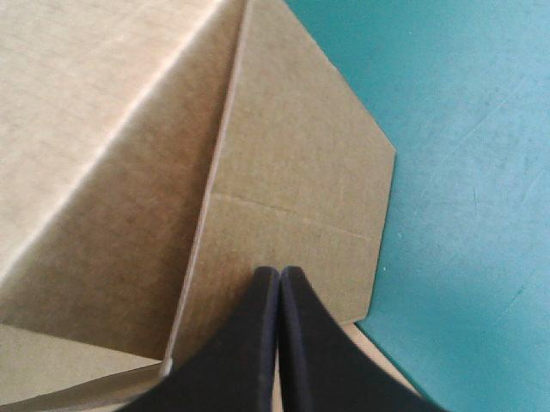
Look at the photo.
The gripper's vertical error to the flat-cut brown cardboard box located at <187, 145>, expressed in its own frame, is 0.047 m up.
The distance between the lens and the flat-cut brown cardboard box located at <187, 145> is 0.098 m.
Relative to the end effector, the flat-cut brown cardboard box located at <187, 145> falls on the left.
